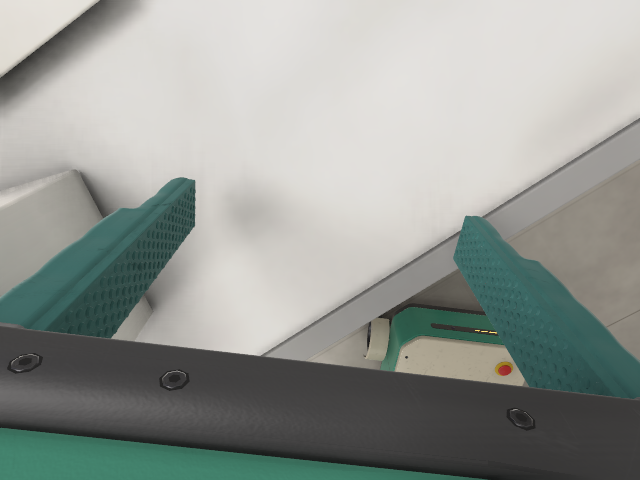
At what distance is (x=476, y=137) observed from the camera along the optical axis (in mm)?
228

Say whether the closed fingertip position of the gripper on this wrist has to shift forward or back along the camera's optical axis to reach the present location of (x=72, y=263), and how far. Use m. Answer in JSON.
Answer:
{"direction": "back", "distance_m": 0.090}

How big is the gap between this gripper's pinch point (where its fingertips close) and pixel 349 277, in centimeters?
6.7

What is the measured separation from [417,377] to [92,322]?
0.09m

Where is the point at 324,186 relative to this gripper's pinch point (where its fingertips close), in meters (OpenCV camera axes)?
(-0.002, -0.021, 0.033)

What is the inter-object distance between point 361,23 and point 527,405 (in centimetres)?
18.7

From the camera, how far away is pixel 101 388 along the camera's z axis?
0.07 m

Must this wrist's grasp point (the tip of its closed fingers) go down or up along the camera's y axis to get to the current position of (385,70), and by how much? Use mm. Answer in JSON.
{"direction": "up", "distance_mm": 76}

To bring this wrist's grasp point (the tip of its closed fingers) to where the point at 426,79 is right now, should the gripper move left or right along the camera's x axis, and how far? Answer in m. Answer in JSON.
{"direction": "right", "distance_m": 0.050}

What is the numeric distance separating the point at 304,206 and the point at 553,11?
15.6cm

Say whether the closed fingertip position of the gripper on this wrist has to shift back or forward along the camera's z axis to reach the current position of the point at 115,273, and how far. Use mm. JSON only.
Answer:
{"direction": "back", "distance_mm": 82}

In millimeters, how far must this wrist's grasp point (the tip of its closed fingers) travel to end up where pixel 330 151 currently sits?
46

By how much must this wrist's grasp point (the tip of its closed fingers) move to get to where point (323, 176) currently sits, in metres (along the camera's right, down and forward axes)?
(-0.002, -0.026, 0.030)

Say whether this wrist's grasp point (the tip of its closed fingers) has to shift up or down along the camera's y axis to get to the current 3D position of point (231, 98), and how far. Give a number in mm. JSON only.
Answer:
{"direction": "up", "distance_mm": 64}

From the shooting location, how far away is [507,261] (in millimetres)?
161

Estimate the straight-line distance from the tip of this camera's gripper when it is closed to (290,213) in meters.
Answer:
0.05

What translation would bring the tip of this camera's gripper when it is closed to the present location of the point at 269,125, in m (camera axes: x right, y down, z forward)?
(-0.031, -0.051, 0.019)

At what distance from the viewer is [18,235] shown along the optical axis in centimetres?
18.7

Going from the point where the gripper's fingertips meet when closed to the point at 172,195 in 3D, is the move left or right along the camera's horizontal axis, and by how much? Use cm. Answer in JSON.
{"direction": "left", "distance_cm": 6.6}

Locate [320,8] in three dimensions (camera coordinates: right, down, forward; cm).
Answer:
(0.0, -11.0, 20.4)
